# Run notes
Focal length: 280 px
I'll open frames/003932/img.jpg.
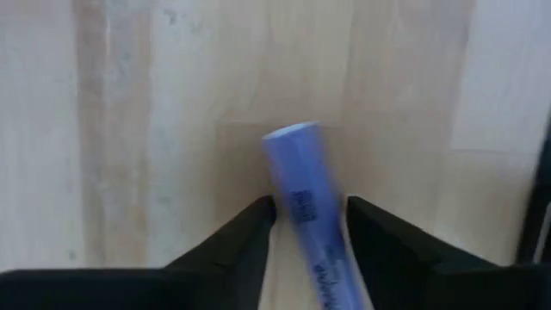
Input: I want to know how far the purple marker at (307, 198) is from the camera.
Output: 9.1 centimeters
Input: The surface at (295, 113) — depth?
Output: 8.8 centimeters
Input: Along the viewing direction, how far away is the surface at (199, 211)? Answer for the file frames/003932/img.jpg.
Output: 9.3 centimeters
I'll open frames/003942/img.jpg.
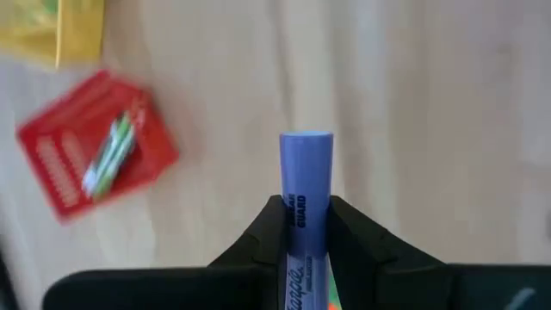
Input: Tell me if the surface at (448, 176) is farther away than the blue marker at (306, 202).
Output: yes
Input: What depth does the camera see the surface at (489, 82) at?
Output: 21.1 centimeters
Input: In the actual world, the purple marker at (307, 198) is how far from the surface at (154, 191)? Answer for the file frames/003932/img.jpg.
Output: 5.0 centimeters
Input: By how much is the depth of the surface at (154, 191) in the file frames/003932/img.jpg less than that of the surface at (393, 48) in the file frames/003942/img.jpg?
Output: 13.5 centimeters
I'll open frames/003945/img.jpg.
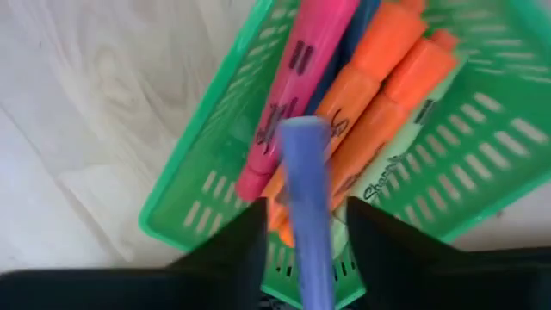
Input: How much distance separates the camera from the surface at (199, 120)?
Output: 9.4 centimeters
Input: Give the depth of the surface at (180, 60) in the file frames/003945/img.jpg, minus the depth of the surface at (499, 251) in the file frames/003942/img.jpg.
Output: -9.7 centimeters
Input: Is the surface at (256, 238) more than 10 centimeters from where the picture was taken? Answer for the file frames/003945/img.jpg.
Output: no
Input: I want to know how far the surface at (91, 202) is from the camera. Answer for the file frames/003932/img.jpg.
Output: 9.0 centimeters
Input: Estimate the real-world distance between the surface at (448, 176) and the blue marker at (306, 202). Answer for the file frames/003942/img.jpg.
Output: 20.0 centimeters
